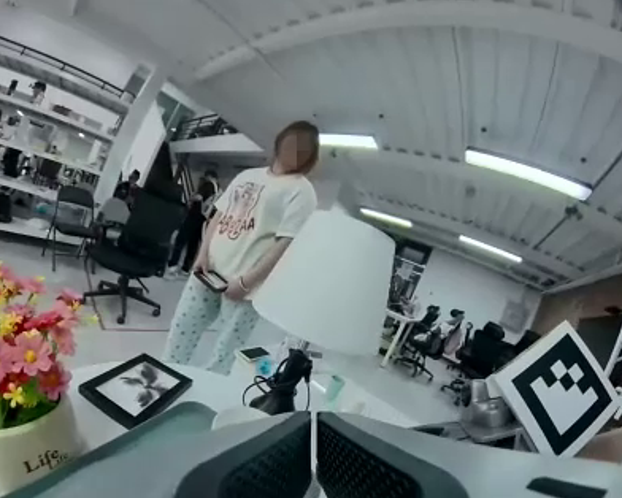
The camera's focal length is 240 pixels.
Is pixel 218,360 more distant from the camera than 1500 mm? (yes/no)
No
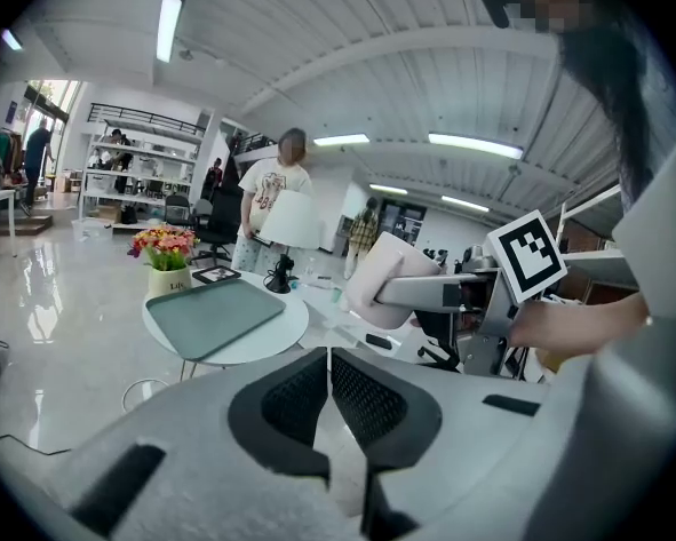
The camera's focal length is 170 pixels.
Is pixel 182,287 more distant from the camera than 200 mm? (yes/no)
Yes
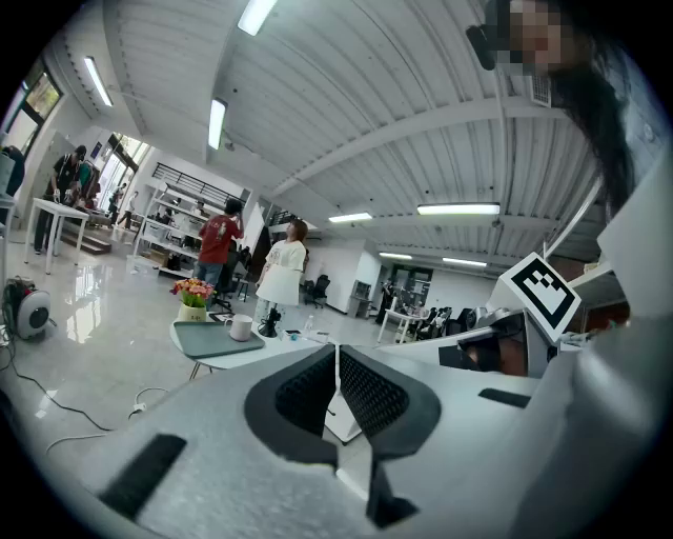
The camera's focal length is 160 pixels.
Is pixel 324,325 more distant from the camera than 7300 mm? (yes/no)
No
